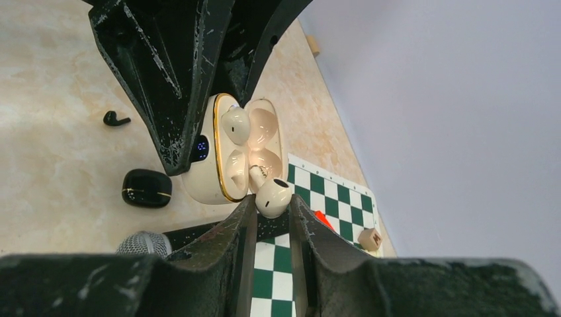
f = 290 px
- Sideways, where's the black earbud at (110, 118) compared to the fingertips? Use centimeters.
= left: 19.7
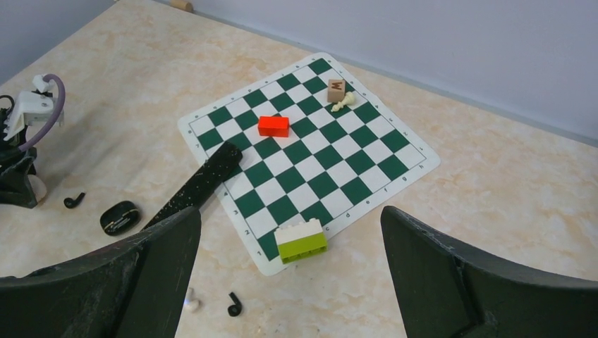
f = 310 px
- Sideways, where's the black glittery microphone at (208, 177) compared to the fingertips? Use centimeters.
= left: 13.2
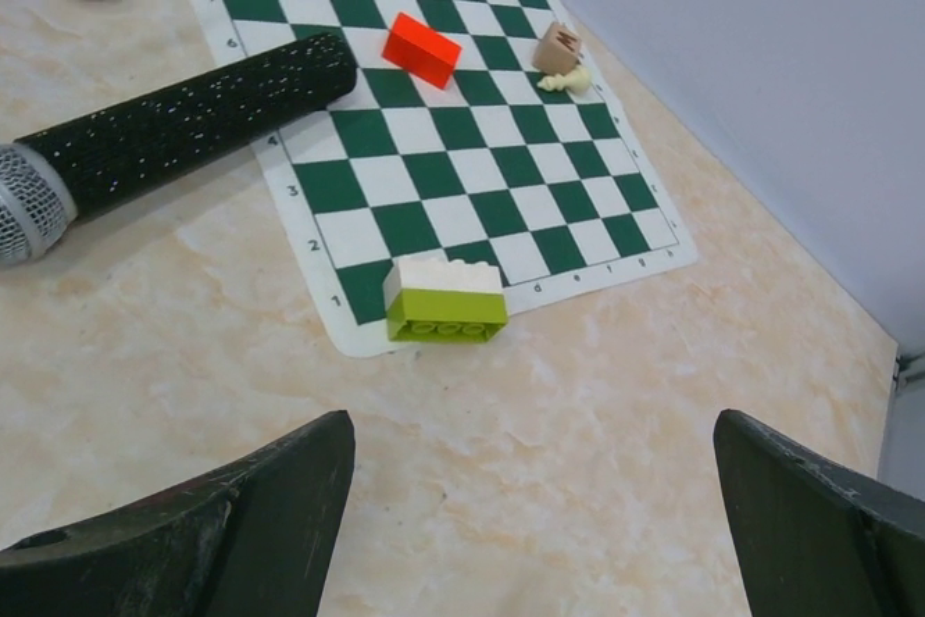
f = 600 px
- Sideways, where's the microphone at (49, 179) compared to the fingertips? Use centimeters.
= left: 21.3
